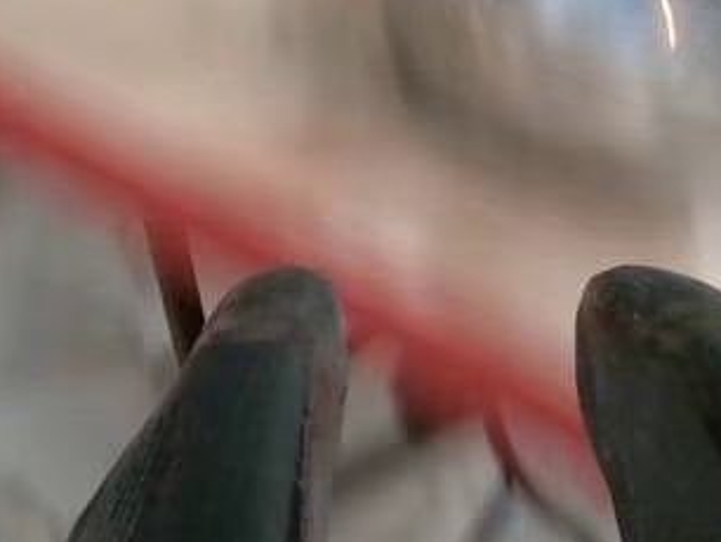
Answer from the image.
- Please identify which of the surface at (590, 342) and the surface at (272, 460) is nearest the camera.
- I'd say the surface at (272, 460).
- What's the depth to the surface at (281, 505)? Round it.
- About 2 in.
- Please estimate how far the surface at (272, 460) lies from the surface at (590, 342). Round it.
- They're about 2 in apart.
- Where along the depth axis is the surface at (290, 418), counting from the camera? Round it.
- Somewhere near 3 in.
